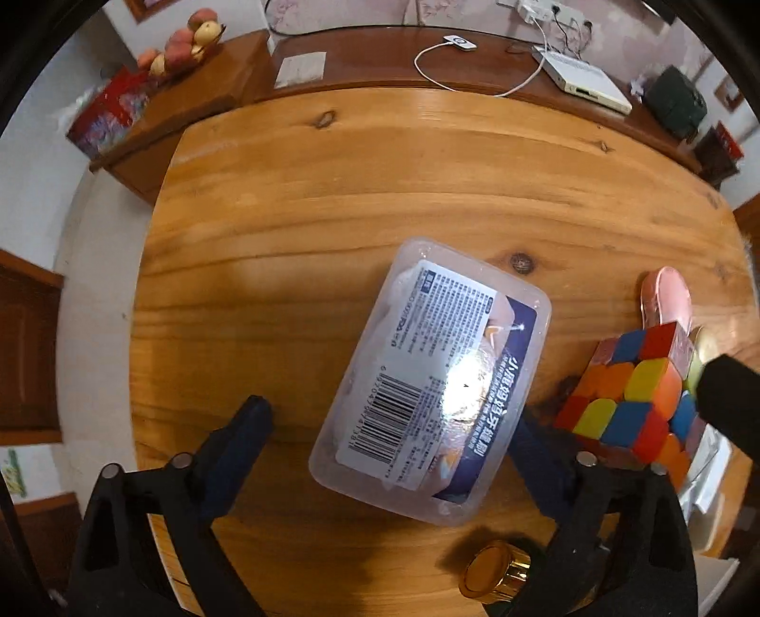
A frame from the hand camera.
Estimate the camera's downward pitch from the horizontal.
about 78 deg

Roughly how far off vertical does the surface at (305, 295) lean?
about 90 deg

